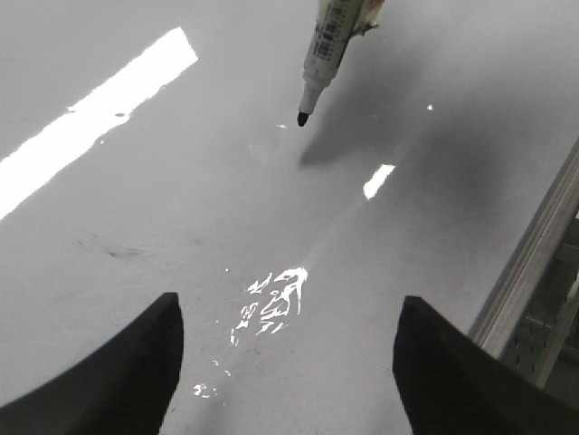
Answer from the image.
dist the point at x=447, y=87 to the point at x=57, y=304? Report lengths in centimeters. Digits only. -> 22.5
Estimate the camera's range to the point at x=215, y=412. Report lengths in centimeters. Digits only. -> 17.0
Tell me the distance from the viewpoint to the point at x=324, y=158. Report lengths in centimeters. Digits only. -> 22.0
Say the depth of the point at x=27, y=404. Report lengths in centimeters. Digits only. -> 6.5
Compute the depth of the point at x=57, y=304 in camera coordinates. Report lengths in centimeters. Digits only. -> 16.8
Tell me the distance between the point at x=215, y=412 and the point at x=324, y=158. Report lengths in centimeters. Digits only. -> 12.1
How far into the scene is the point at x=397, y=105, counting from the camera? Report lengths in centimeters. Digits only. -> 24.5
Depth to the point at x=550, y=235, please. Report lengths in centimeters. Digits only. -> 24.7
